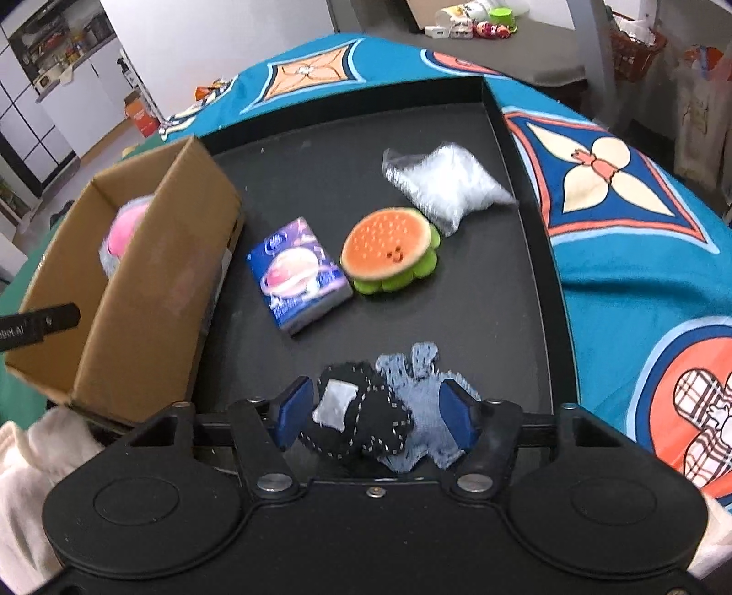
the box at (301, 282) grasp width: 4.8 centimetres
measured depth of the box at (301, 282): 20.3 centimetres
